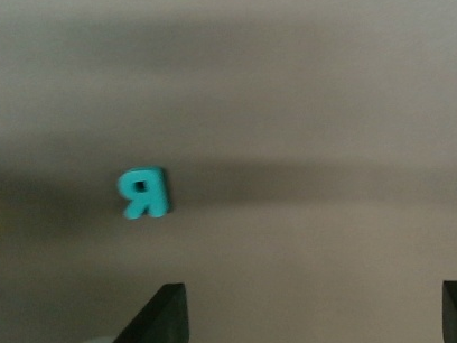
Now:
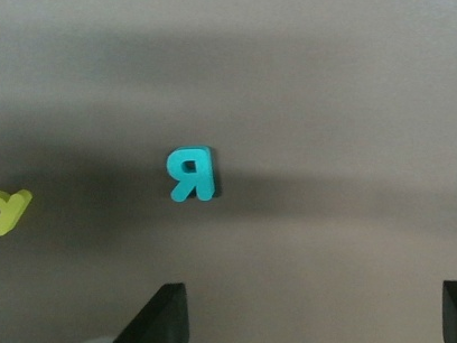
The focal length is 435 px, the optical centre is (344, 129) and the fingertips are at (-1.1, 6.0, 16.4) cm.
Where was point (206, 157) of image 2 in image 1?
[158, 177]
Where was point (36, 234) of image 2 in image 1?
[3, 253]
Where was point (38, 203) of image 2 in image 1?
[3, 224]
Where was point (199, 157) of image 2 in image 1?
[150, 177]
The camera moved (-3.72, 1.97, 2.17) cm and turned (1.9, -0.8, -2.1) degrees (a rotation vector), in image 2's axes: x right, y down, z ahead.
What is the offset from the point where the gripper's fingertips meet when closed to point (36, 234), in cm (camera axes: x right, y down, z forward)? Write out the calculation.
Match in image 1: (3, 253)
Lens distortion: small
Without the rotation = (3, 253) rotated by (-1.9, 0.8, 2.1) degrees = (5, 255)
Shift in x = 5 - 36 = -31 px
Pixels from centre = 5 - 344 = -339 px
Depth = (focal length · move right - pixels from centre · move ahead) / shift = (435 · (-3.72) - (-339) · 2.17) / (-31) = (-1618.2 - (-735.63)) / (-31) = -882.57 / (-31) = 28.5 cm
Right of the camera ≈ -20.4 cm
Down from the camera ≈ 7.0 cm
From the fingertips = (right, down, depth) - fingertips = (-20.4, 7.0, 28.5) - (-1.1, 6.0, 16.4) = (-19.3, 1.0, 12.1) cm
If I closed now, would that point be between the fingertips? no
